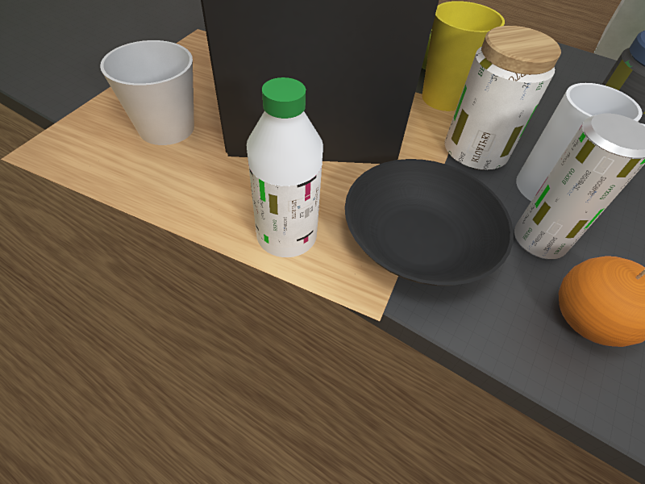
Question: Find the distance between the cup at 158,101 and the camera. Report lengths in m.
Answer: 0.419

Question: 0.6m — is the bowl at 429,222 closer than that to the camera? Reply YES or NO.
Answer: YES.

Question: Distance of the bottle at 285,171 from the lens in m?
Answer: 0.298

